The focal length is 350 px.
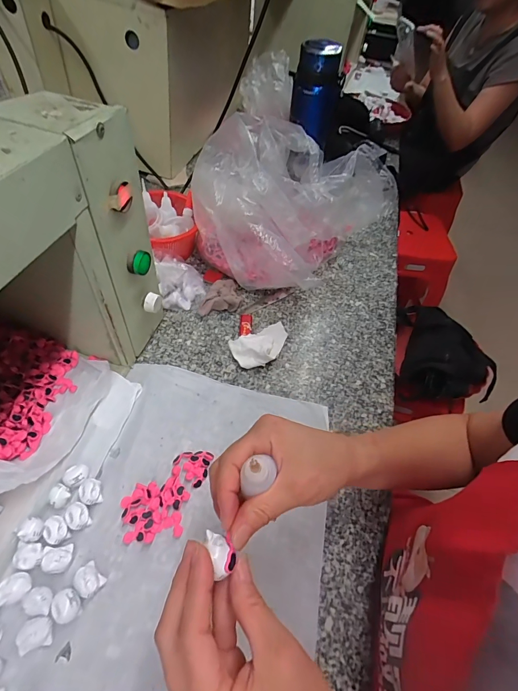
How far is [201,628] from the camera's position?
18.6 cm

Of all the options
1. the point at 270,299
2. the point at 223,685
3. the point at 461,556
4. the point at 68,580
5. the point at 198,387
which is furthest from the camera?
the point at 270,299

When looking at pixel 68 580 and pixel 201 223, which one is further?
pixel 201 223

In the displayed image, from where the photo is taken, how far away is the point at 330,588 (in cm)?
34.6

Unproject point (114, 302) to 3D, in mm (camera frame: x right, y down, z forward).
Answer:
(-159, -47, 387)

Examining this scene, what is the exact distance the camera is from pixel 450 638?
7.32 inches

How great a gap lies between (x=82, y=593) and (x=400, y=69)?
141.5cm

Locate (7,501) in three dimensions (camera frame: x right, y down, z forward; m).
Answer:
(-0.251, 0.156, 0.351)

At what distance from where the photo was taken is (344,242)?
0.701 m

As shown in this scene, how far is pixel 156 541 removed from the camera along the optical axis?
1.170 ft

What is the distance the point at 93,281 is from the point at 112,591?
0.968ft

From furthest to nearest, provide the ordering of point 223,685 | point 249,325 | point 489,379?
1. point 489,379
2. point 249,325
3. point 223,685

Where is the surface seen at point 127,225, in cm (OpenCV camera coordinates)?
(-13.9, -12.8, 37.3)

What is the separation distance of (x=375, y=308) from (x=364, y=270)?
10.0cm

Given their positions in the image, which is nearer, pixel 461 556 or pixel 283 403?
pixel 461 556

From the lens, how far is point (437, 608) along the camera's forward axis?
20.7 cm

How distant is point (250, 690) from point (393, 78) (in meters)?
1.430

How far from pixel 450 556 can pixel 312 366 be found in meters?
0.319

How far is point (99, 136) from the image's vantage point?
0.294 meters

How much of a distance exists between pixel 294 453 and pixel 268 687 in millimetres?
120

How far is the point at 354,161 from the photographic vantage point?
0.582 metres

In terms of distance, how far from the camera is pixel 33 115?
0.914 feet

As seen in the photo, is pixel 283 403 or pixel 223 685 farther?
pixel 283 403
